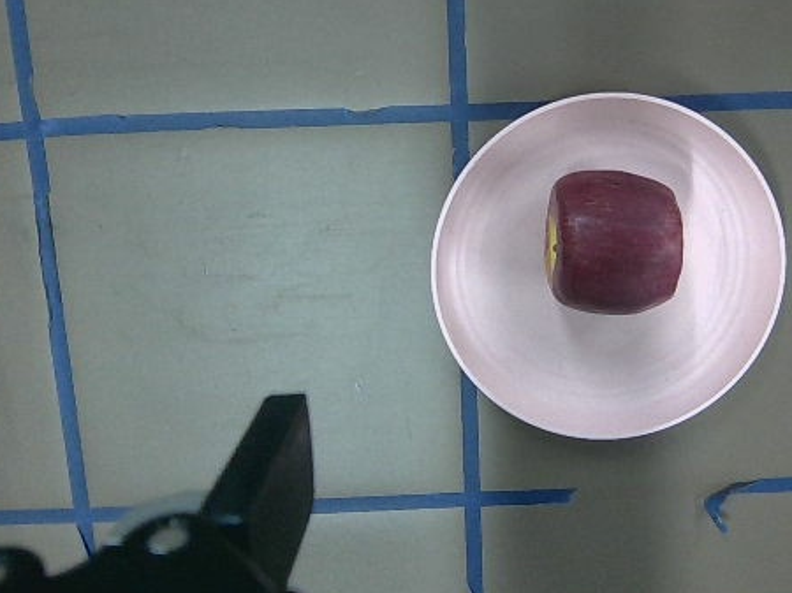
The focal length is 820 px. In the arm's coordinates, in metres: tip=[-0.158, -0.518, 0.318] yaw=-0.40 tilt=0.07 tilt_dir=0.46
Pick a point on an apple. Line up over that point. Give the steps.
Apple: at (613, 222)
Spot straight below the gripper: (505, 200)
Offset right in the image ~ 0.050 m
Offset up in the image ~ -0.003 m
Image right, in the arm's axes = (cos(yaw), sin(yaw)) = (cos(-0.40), sin(-0.40)) = (0.921, -0.389)
Image up, in the arm's axes = (-sin(yaw), cos(yaw)) = (0.389, 0.921)
Move = offset right * image right + offset up * image up = 0.050 * (0.921, -0.389) + (-0.003) * (0.389, 0.921) = (0.045, -0.022) m
Target = tip + move = (-0.158, -0.518) + (0.045, -0.022) = (-0.113, -0.540) m
Distance to move = sqrt(0.045**2 + (-0.022)**2) = 0.050 m
Already lined up (within 0.02 m)? 0.050 >= 0.02, so no
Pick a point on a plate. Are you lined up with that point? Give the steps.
Plate: at (581, 375)
Spot straight below the gripper: (505, 200)
Offset right in the image ~ 0.043 m
Offset up in the image ~ -0.105 m
Image right, in the arm's axes = (cos(yaw), sin(yaw)) = (cos(-0.40), sin(-0.40)) = (0.921, -0.389)
Image up, in the arm's axes = (-sin(yaw), cos(yaw)) = (0.389, 0.921)
Move = offset right * image right + offset up * image up = 0.043 * (0.921, -0.389) + (-0.105) * (0.389, 0.921) = (-0.001, -0.113) m
Target = tip + move = (-0.158, -0.518) + (-0.001, -0.113) = (-0.159, -0.631) m
Distance to move = sqrt((-0.001)**2 + (-0.113)**2) = 0.113 m
Lined up (within 0.02 m)? 0.113 >= 0.02, so no
